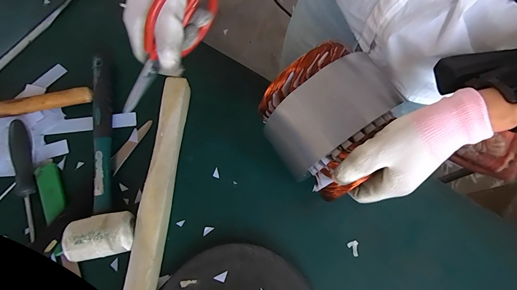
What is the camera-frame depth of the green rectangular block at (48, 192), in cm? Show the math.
Opposite edges: (45, 161), (57, 216)
Physical span across the view ≈ 7.2 cm
Span in the image = sqrt((57 - 45)^2 + (216 - 161)^2) = 56 px
Focal length ≈ 290 px
Depth = focal length * physical span / span in the image = 290 * 7.2 / 56 = 37.3 cm
